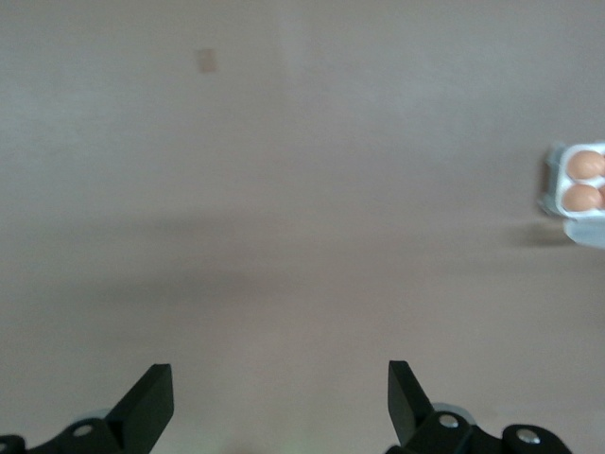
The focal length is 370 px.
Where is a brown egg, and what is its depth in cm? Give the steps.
Location: (587, 165)
Endpoints: (585, 150), (585, 179)
Apparent span = 179 - 150 = 29 px
Actual span ≈ 3.8 cm
Depth = focal length · actual span / apparent span = 370 · 3.8 / 29 = 48.5 cm
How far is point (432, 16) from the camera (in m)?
0.482
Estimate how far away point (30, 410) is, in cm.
59.8
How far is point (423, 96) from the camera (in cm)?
50.4
